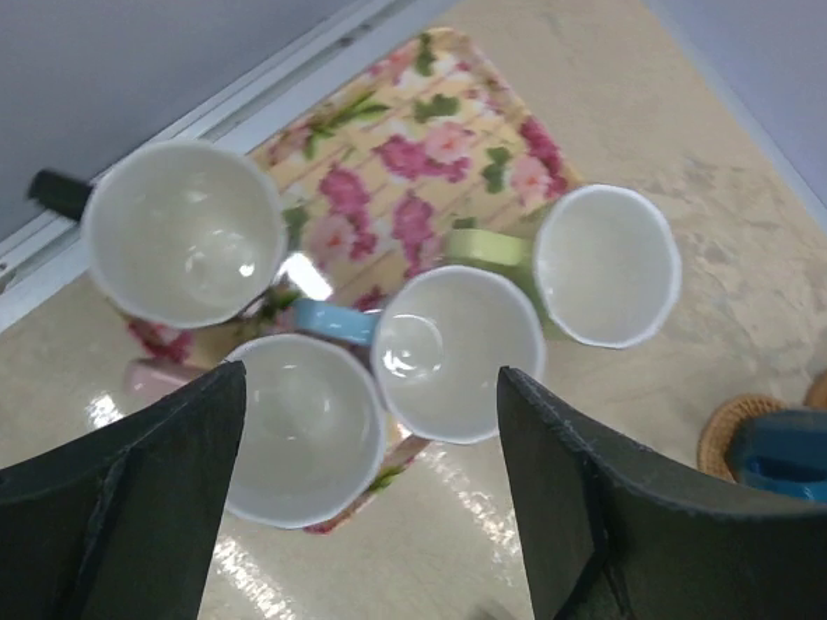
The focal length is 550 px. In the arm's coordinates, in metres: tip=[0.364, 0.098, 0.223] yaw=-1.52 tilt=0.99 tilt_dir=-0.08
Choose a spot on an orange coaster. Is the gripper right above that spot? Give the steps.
Orange coaster: pixel (717, 437)
Where the gripper would land: (335, 373)
Offset right in the image ≈ 0.291 m
Offset up in the image ≈ -0.050 m
Image right, in the arm's axes = (cos(yaw), sin(yaw)) = (cos(-1.52), sin(-1.52)) = (0.051, -0.999)
Image up, in the arm's axes = (-sin(yaw), cos(yaw)) = (0.999, 0.051)
Move = offset right × image right + offset up × image up = 0.291 × (0.051, -0.999) + (-0.050) × (0.999, 0.051) = (-0.035, -0.293) m
New position = tip + move = (0.364, 0.098) + (-0.035, -0.293) = (0.329, -0.195) m
Length of the move = √((-0.035)² + (-0.293)²) = 0.295 m
Lined up (within 0.02 m)? 0.295 ≥ 0.02, so no
